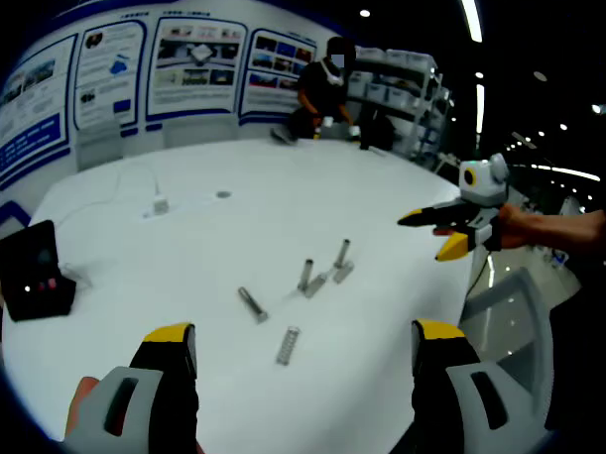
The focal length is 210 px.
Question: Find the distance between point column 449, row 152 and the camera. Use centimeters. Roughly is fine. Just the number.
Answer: 431

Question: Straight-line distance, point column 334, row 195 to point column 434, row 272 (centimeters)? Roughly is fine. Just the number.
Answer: 36

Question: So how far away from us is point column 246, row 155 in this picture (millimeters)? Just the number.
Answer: 826

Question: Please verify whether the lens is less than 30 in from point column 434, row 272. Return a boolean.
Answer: true

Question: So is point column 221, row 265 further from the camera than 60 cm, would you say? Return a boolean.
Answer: false

